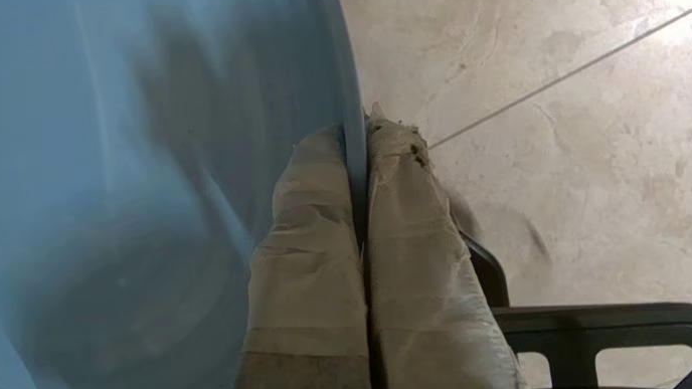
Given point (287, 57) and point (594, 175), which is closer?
point (287, 57)

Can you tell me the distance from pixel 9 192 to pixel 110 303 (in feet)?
0.14

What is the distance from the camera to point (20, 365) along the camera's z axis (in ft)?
0.61

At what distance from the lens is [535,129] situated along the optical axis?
0.65m

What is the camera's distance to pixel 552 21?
0.62 m

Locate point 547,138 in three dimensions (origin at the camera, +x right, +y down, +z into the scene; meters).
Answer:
(0.197, -0.056, 0.654)

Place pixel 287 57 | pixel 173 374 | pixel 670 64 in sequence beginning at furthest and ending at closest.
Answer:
1. pixel 670 64
2. pixel 173 374
3. pixel 287 57

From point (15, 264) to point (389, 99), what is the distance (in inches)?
21.02

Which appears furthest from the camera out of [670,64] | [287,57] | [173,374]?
[670,64]

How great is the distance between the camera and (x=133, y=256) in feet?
0.58

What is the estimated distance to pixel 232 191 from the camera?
16.6 centimetres

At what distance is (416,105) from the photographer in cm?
67.8

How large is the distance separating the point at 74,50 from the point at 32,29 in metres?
0.01

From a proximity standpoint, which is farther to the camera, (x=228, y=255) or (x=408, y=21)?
(x=408, y=21)

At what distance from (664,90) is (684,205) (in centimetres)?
11.2

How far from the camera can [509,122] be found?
659mm

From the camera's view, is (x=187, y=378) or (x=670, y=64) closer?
(x=187, y=378)

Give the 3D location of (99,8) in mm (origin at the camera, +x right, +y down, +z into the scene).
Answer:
(-64, -48, 161)

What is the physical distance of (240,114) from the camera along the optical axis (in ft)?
0.52

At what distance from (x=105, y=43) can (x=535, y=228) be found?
0.58 metres

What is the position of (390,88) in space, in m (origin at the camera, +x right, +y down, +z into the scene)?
(0.045, -0.111, 0.681)

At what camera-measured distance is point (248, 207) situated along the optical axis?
0.539ft
